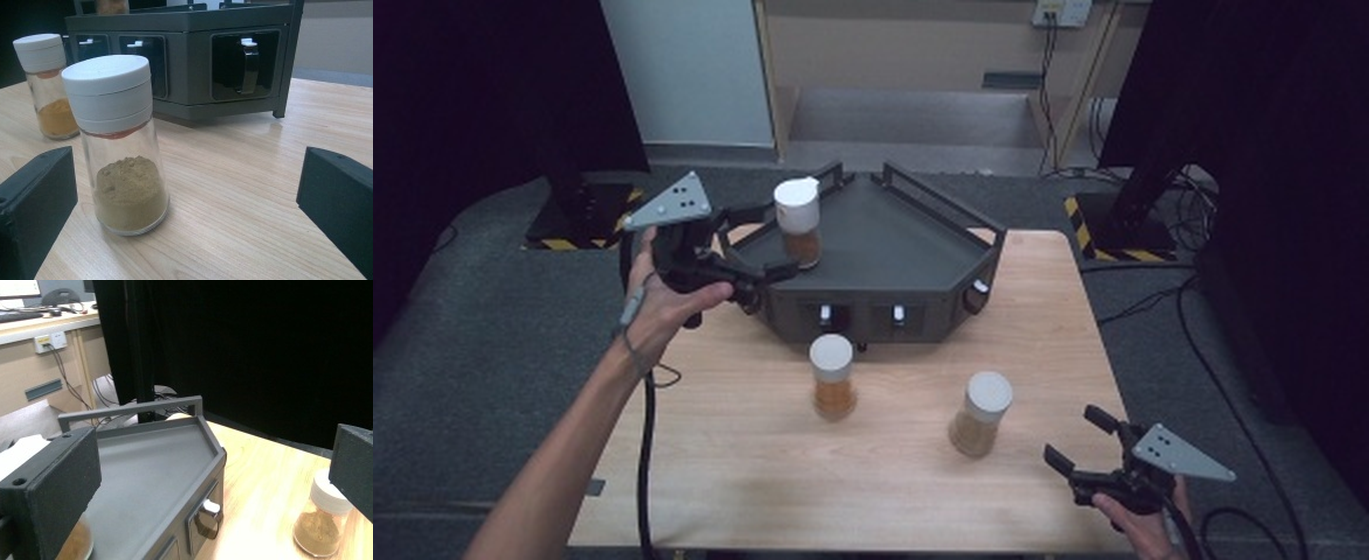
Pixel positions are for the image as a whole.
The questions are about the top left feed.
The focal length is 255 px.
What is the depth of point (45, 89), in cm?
36.1
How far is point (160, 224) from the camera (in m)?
0.239
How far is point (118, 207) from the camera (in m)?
0.209
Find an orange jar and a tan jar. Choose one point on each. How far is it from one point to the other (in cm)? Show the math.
Orange jar: at (46, 88), depth ≈ 36.0 cm
Tan jar: at (118, 145), depth ≈ 18.5 cm
Offset in the image plane ≈ 15.5 cm
Depth offset = 36.0 − 18.5 = 17.5 cm
Distance = √(offset in the image plane² + depth offset²) = √(15.5² + 17.5²) = 23.4 cm
